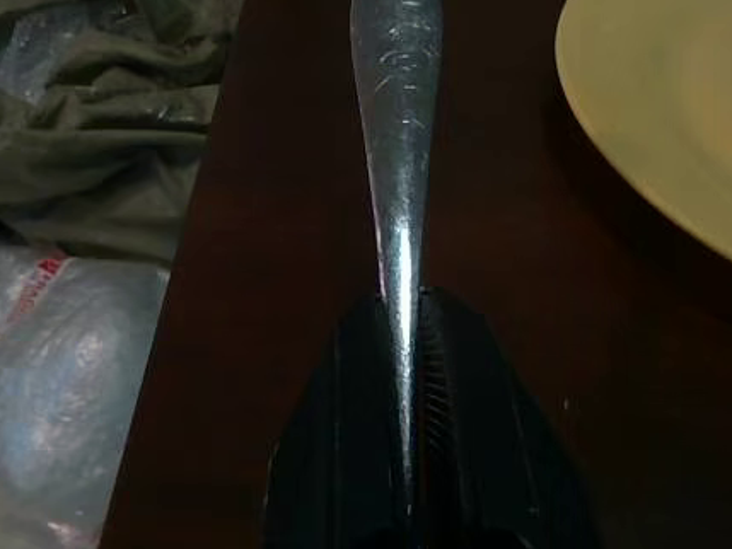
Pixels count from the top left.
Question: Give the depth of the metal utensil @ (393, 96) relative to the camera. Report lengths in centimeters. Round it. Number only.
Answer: 12

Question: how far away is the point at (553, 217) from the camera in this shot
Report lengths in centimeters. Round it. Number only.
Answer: 18

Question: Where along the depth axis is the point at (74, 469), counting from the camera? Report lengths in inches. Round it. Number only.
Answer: 24

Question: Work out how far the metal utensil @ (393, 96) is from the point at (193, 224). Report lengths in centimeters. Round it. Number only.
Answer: 8

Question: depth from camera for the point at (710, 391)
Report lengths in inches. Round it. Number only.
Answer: 6

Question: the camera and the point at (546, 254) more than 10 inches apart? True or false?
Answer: False

